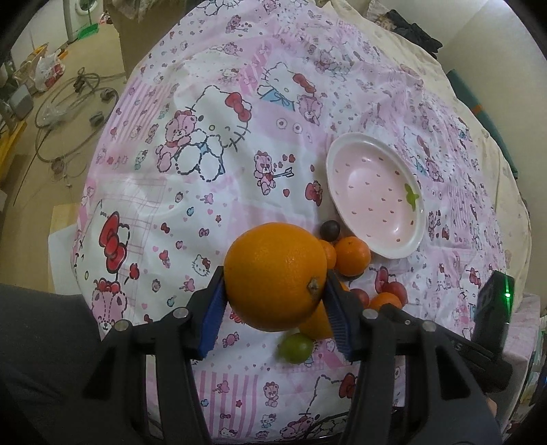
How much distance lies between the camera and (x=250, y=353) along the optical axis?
166 millimetres

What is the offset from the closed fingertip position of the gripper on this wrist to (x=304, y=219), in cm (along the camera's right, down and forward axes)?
(3.4, -3.5, 10.7)

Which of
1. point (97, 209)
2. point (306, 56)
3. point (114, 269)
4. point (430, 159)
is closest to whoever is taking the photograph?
point (114, 269)

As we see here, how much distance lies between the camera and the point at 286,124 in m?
0.261

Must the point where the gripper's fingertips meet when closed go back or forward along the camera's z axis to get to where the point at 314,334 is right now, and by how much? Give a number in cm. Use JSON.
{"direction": "forward", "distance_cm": 4.0}

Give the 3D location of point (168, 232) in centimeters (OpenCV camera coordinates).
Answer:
(-9.4, 1.1, 17.0)

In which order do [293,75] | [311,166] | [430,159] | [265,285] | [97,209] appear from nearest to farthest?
[265,285] → [97,209] → [311,166] → [293,75] → [430,159]

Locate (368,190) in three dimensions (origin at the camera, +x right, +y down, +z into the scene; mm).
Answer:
(144, -45, 298)

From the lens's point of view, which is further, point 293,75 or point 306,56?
point 306,56

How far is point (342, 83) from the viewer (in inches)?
14.19

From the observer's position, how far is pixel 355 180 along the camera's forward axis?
29.5 centimetres

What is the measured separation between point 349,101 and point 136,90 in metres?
0.359

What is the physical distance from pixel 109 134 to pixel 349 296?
314 mm

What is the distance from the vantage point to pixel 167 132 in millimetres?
198

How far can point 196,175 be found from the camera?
7.57 inches

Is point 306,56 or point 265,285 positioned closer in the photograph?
point 265,285

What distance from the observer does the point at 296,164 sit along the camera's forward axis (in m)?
0.250

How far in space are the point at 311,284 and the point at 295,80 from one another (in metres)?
0.346

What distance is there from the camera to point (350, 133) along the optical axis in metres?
0.288

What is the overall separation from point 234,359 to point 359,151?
1.072 feet

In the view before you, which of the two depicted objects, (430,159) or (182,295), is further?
(430,159)

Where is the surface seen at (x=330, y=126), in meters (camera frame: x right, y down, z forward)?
(0.088, -0.148, 0.304)

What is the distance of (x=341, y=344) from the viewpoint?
67mm

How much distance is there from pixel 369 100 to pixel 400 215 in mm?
247

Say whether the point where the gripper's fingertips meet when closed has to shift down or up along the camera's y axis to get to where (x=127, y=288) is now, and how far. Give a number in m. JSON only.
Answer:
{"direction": "down", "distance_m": 0.024}

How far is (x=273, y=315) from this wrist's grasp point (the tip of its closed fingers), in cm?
4.4

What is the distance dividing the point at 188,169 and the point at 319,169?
16.1 cm
